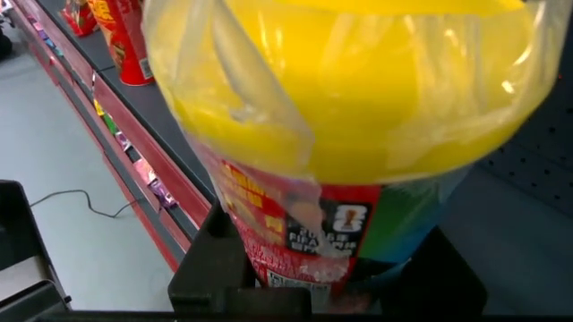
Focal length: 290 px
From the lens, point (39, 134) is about 1.70 m away.
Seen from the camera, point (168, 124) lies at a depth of 0.42 m.
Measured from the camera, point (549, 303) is 0.26 m away.
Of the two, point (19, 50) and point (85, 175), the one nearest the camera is point (85, 175).
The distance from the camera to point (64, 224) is 1.34 m.
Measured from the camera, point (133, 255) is 1.22 m away.
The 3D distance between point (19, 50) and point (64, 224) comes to 1.88 m.
